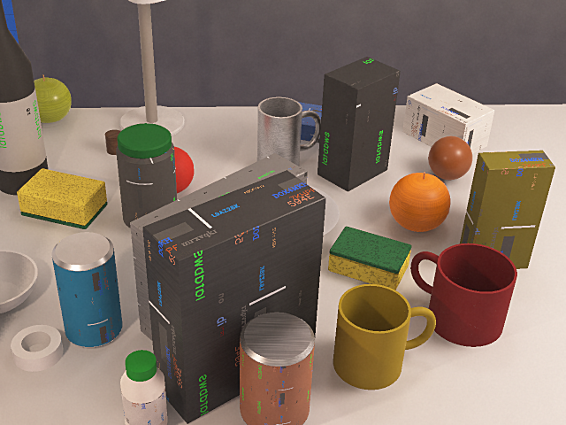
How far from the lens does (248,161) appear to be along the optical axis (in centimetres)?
124.8

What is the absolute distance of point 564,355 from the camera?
0.926m

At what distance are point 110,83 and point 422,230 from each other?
85.3 centimetres

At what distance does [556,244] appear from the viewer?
1099mm

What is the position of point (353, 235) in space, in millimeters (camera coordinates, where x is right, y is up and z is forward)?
(92, -30, 1043)

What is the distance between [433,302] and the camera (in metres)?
0.941

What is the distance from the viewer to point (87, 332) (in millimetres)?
891

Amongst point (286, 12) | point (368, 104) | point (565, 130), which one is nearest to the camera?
point (368, 104)

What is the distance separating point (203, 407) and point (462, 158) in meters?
0.572

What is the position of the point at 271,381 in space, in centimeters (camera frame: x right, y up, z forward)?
(-1.1, -16.3, 76.6)

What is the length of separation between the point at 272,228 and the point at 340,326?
15.8cm

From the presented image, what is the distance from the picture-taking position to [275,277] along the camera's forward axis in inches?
31.43

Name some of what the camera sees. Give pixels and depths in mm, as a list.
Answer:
- sponge (63,198): 1079 mm
- mug (462,305): 900 mm

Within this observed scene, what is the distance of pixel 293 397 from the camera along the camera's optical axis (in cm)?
78.5

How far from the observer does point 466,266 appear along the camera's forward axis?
975 mm

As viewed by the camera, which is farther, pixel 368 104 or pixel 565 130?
pixel 565 130

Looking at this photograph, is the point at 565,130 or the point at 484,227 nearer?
the point at 484,227

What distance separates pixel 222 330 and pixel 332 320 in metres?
0.212
